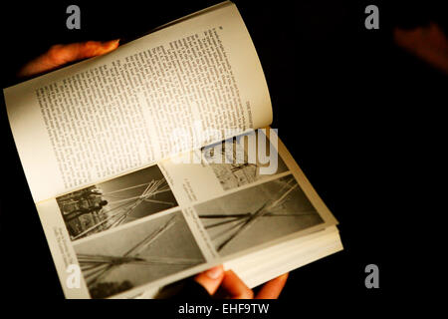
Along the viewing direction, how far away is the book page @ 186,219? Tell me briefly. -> Depth: 0.369 metres.
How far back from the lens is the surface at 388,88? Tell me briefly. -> Close to 0.428 metres.
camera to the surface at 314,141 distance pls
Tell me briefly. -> Roughly 0.419 metres from the viewpoint.
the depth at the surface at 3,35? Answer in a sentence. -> The depth is 0.460 metres.
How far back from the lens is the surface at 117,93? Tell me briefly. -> Close to 0.376 metres.
